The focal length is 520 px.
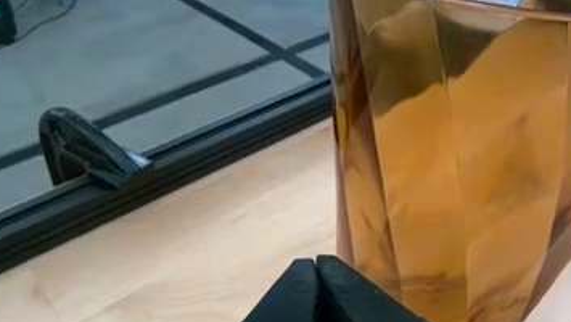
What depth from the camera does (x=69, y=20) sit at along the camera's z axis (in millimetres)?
2607

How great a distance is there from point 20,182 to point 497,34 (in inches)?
69.61

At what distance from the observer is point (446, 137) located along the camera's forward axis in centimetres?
10.5

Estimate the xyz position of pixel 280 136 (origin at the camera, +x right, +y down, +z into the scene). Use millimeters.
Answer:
(-4, -15, 335)

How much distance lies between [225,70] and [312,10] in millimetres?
742

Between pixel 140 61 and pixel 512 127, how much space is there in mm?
2311

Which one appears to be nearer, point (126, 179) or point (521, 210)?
point (521, 210)

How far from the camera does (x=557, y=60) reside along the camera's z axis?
0.303 feet

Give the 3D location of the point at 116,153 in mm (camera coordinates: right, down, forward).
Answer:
(-90, -4, 274)

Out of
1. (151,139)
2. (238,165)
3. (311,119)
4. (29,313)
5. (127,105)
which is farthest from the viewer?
(127,105)

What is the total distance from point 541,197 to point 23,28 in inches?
112.25

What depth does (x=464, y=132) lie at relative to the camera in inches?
4.05

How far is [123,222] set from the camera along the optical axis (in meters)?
0.275

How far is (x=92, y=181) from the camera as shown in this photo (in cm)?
27.2

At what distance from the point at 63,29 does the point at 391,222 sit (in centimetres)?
272.0

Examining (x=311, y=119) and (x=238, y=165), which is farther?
(x=311, y=119)

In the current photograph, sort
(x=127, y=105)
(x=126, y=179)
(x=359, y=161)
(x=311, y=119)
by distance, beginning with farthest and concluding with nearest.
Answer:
1. (x=127, y=105)
2. (x=311, y=119)
3. (x=126, y=179)
4. (x=359, y=161)

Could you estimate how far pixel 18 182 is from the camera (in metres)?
1.621

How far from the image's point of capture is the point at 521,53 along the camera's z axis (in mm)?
93

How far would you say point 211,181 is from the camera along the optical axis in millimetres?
303

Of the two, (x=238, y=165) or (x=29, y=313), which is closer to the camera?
(x=29, y=313)

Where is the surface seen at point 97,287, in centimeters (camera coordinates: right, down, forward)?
(-9.0, 6.0, 24.2)

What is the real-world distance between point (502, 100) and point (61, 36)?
8.812 ft
